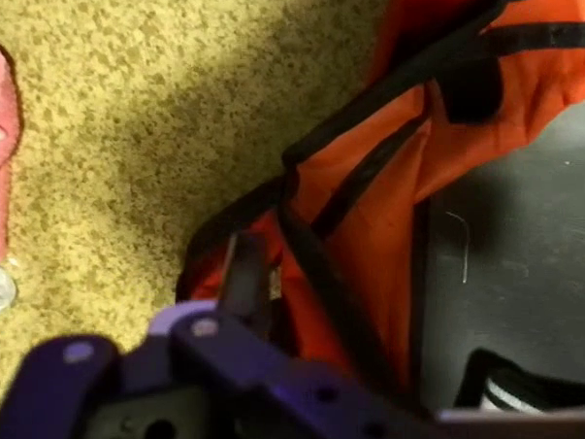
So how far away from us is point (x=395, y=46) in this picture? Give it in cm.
38.6

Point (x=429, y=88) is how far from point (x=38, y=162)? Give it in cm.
27.7

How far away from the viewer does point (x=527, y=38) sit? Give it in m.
0.340

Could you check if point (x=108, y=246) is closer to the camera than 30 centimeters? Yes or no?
no

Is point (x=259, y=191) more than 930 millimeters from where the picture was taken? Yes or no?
no

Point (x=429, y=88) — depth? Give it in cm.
37.1

